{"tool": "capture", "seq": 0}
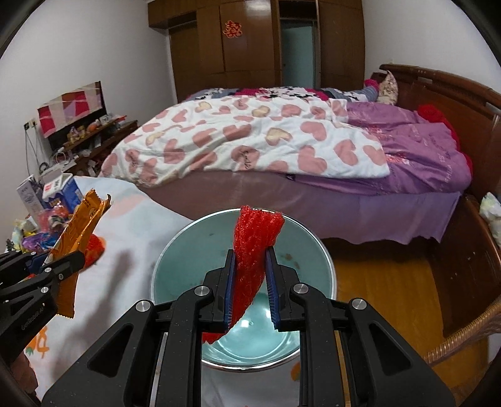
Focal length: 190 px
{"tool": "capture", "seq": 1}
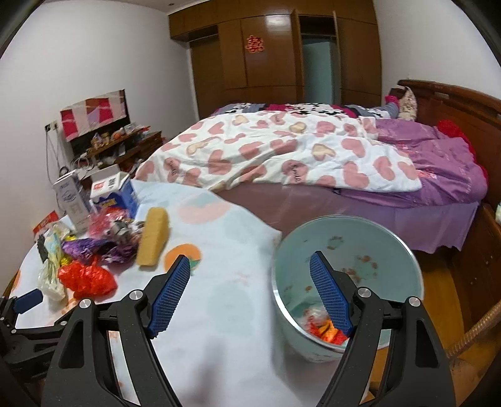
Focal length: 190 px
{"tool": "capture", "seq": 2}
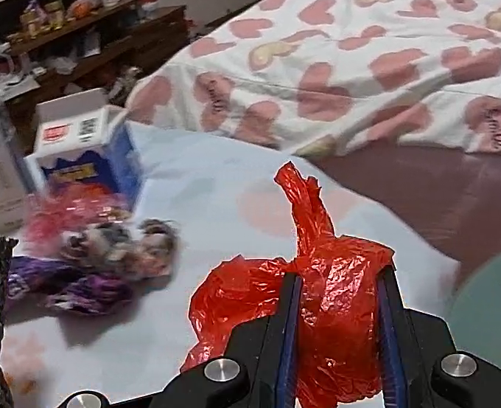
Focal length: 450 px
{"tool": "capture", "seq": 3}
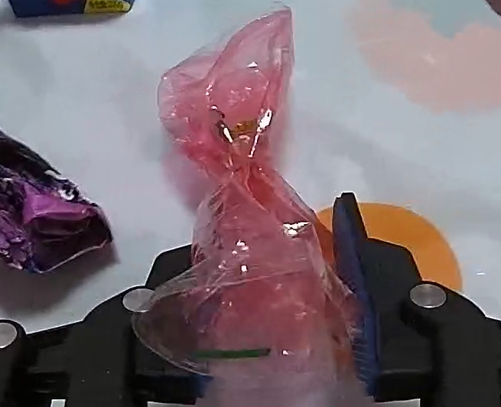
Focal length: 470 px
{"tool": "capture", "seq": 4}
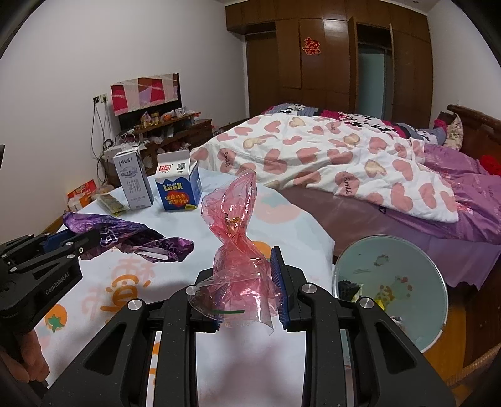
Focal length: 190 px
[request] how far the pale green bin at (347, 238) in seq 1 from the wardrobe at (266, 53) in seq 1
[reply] Approx. 327.4 centimeters
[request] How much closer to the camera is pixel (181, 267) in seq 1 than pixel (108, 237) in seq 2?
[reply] 18.7 centimeters
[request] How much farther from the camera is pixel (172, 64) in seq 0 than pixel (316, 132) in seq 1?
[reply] 207.0 centimeters
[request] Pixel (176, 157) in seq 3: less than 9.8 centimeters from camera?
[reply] No
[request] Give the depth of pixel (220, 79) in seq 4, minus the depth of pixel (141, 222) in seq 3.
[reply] 280.3 centimeters
